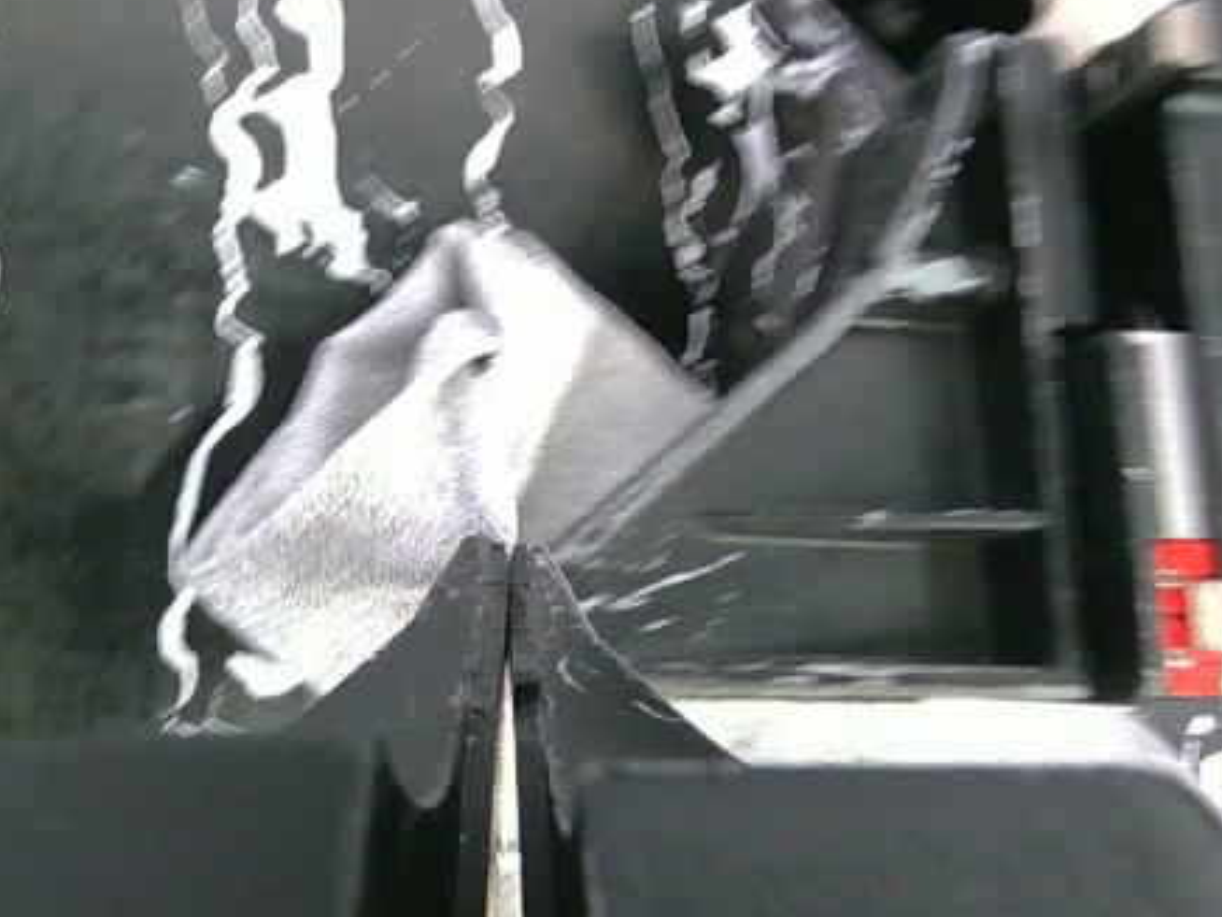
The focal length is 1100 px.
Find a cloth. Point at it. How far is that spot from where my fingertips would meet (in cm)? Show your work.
Where the fingertips would meet: pixel (517, 578), depth ≈ 14.9 cm
Cloth: pixel (491, 399), depth ≈ 18.1 cm
Forward = object depth - fingertip depth = 18.1 - 14.9 = 3.2 cm
Right of the fingertips ≈ -0.5 cm
Down from the fingertips ≈ -2.5 cm
Distance = sqrt(forward^2 + right^2 + down^2) = sqrt(3.2^2 + (-0.5)^2 + (-2.5)^2) = 4.1 cm
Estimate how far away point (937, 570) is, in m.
0.158
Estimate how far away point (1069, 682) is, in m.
0.144
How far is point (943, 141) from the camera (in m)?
0.162
